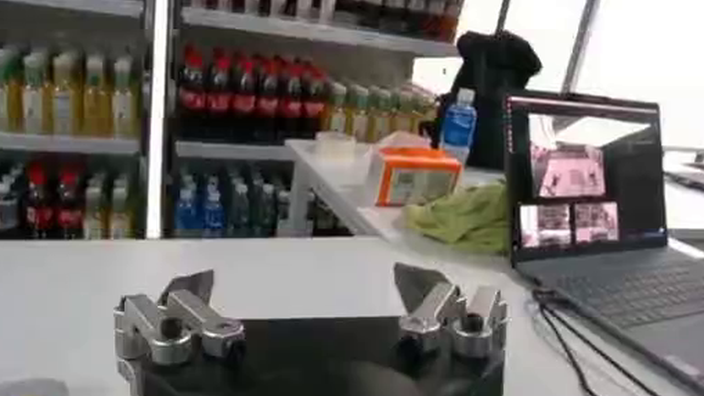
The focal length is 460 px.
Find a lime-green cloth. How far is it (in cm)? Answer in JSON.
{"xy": [464, 219], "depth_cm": 68.2}
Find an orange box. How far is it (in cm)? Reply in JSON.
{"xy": [411, 173], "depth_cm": 80.0}
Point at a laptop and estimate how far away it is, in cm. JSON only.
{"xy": [589, 249], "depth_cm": 67.1}
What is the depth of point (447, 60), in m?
1.569
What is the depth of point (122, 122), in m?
1.229
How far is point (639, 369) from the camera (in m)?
0.440
